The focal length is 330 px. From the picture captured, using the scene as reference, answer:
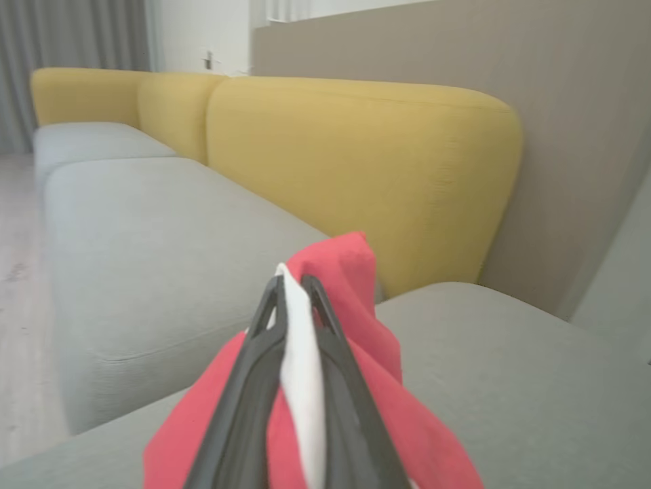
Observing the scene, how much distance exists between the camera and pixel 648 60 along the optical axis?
0.618 m

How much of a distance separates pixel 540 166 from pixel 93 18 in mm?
3287

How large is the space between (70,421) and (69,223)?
463 millimetres

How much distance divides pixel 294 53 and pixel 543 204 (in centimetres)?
107.1

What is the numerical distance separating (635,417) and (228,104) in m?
1.298

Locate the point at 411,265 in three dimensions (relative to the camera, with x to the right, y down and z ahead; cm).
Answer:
(17.7, 4.4, 70.4)

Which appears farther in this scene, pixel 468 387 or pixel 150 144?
pixel 150 144

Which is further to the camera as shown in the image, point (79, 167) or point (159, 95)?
point (159, 95)

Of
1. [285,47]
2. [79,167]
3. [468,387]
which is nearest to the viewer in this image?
[468,387]

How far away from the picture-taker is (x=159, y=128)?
182.0 cm

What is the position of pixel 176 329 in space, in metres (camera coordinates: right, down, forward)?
(-0.205, 0.117, 0.435)

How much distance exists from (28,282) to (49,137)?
913mm

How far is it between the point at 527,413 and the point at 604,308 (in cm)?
81.2

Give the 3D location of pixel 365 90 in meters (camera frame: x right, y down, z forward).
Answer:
(0.088, -0.348, 0.776)

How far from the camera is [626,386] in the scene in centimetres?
40.8

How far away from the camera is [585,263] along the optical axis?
0.766m

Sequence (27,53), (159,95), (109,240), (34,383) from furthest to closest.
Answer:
(27,53)
(159,95)
(34,383)
(109,240)

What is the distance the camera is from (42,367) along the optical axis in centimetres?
71.4

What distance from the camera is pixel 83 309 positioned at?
445mm

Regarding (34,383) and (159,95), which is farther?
(159,95)

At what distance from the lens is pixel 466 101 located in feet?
2.090

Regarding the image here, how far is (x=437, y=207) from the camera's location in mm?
653

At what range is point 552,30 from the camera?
715 mm
